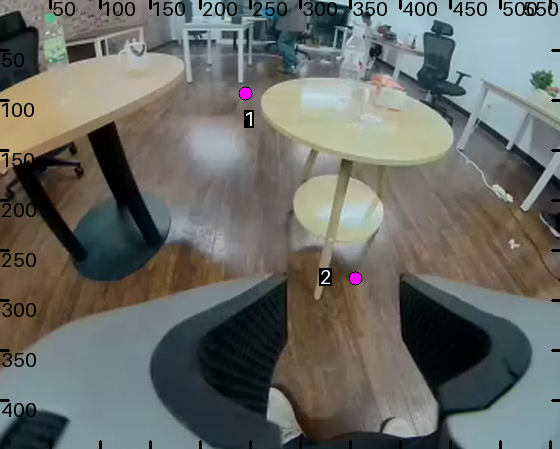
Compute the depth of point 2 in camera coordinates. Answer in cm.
Roughly 100.9 cm from the viewpoint.
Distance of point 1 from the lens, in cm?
Close to 245.1 cm.
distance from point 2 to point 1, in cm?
239.0 cm or so.
